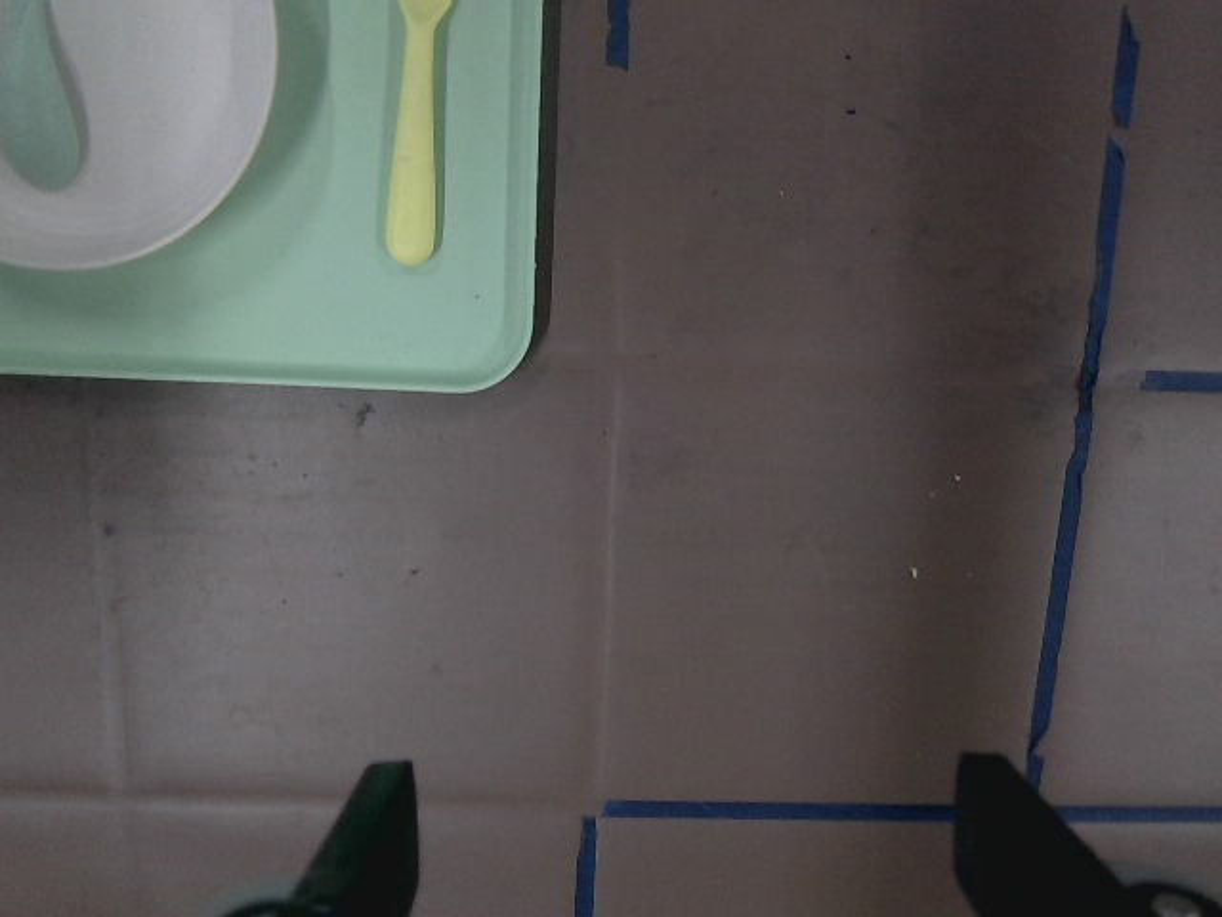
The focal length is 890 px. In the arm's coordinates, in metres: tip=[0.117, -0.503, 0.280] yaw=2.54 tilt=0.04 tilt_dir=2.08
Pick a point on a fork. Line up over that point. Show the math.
Fork: pixel (413, 170)
Spot straight below the gripper: (622, 508)
Error right in the image: about -0.092 m
Error up in the image: about 0.161 m
Image right, in the arm's axes = (cos(yaw), sin(yaw)) = (cos(2.54), sin(2.54)) = (-0.824, 0.566)
Image up, in the arm's axes = (-sin(yaw), cos(yaw)) = (-0.566, -0.824)
Move = error right * image right + error up * image up = -0.092 * (-0.824, 0.566) + 0.161 * (-0.566, -0.824) = (-0.015, -0.185) m
New position = tip + move = (0.117, -0.503) + (-0.015, -0.185) = (0.102, -0.688) m
Distance to move = sqrt((-0.015)^2 + (-0.185)^2) = 0.186 m
Lined up before moving (within 0.02 m)? 0.186 >= 0.02, so no
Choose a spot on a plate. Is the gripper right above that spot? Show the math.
Plate: pixel (172, 81)
Spot straight below the gripper: (622, 508)
Error right in the image: about -0.198 m
Error up in the image: about 0.201 m
Image right, in the arm's axes = (cos(yaw), sin(yaw)) = (cos(2.54), sin(2.54)) = (-0.824, 0.566)
Image up, in the arm's axes = (-sin(yaw), cos(yaw)) = (-0.566, -0.824)
Move = error right * image right + error up * image up = -0.198 * (-0.824, 0.566) + 0.201 * (-0.566, -0.824) = (0.049, -0.278) m
New position = tip + move = (0.117, -0.503) + (0.049, -0.278) = (0.166, -0.781) m
Distance to move = sqrt(0.049^2 + (-0.278)^2) = 0.282 m
Lined up (within 0.02 m)? 0.282 >= 0.02, so no
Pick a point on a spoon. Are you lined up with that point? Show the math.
Spoon: pixel (41, 125)
Spot straight below the gripper: (622, 508)
Error right in the image: about -0.257 m
Error up in the image: about 0.184 m
Image right, in the arm's axes = (cos(yaw), sin(yaw)) = (cos(2.54), sin(2.54)) = (-0.824, 0.566)
Image up, in the arm's axes = (-sin(yaw), cos(yaw)) = (-0.566, -0.824)
Move = error right * image right + error up * image up = -0.257 * (-0.824, 0.566) + 0.184 * (-0.566, -0.824) = (0.108, -0.297) m
New position = tip + move = (0.117, -0.503) + (0.108, -0.297) = (0.225, -0.800) m
Distance to move = sqrt(0.108^2 + (-0.297)^2) = 0.316 m
Lined up (within 0.02 m)? 0.316 >= 0.02, so no
